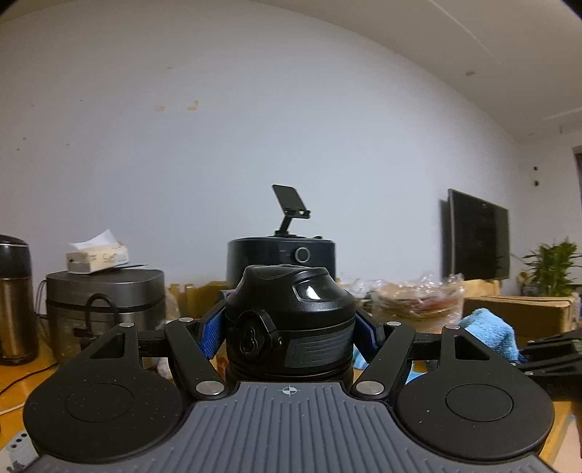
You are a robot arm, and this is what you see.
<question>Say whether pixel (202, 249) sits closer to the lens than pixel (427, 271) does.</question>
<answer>Yes</answer>
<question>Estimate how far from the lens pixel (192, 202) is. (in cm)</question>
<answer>Approximately 91.1 centimetres</answer>
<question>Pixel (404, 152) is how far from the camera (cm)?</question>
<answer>Approximately 130.2 centimetres</answer>
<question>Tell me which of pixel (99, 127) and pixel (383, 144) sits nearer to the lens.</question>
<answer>Pixel (99, 127)</answer>
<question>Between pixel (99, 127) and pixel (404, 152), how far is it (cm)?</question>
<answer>Approximately 144.2 centimetres</answer>
